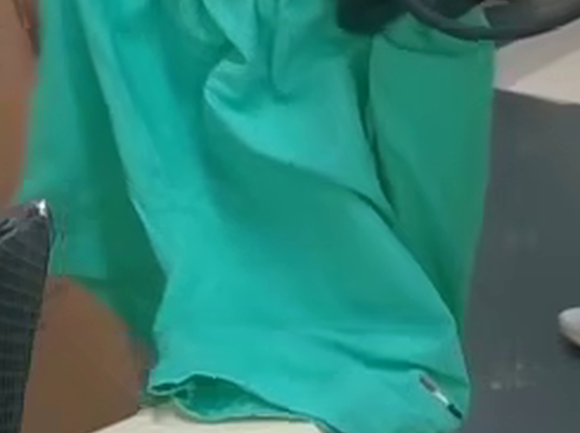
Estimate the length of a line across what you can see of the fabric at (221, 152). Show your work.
Real span ≈ 23.3 cm
Endpoints: (32, 134), (484, 177)
Span in the image = √((484 - 32)² + (177 - 134)²) = 454 px
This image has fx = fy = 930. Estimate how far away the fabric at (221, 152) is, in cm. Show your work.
Distance from the camera = focal length × real span / span in the image = 930 × 23.3 / 454 = 47.7 cm
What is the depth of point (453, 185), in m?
0.470
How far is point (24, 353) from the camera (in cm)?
9.3
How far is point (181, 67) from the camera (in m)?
0.456
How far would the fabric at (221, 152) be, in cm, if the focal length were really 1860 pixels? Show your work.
Distance from the camera = focal length × real span / span in the image = 1860 × 23.3 / 454 = 95.5 cm
